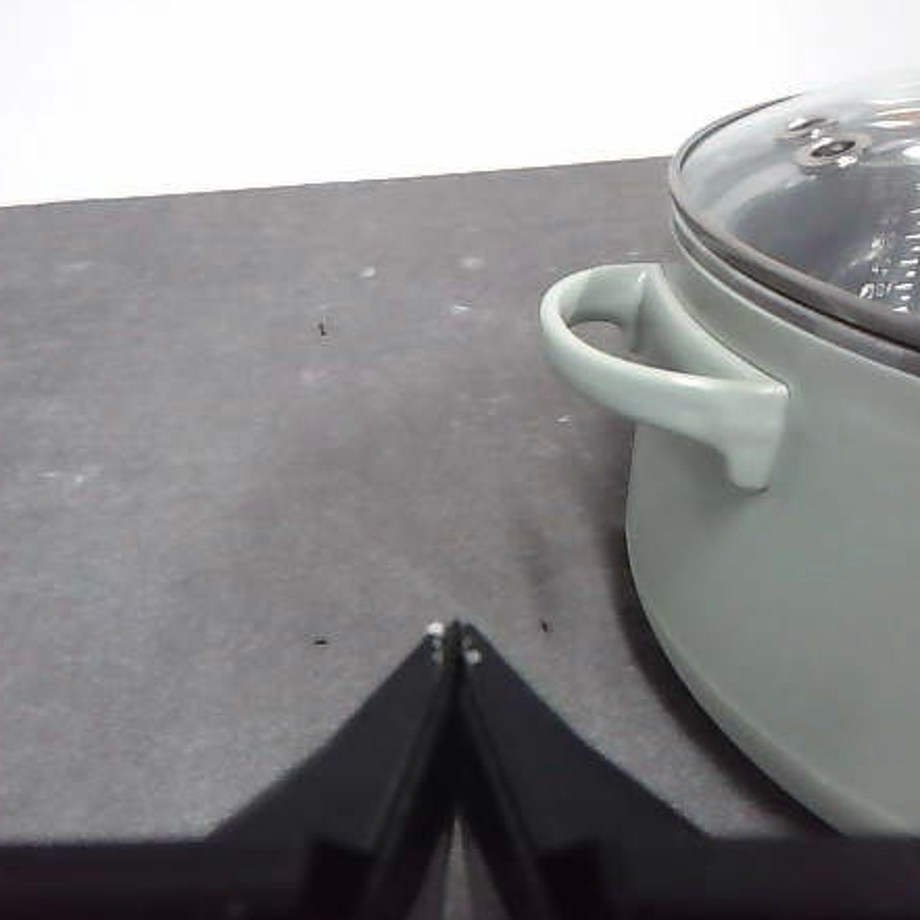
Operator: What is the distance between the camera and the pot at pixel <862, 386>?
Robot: 17.7 centimeters
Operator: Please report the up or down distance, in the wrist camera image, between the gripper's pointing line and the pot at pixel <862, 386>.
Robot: Up by 2.4 centimeters
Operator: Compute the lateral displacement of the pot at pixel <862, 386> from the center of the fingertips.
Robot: Right by 7.6 centimeters
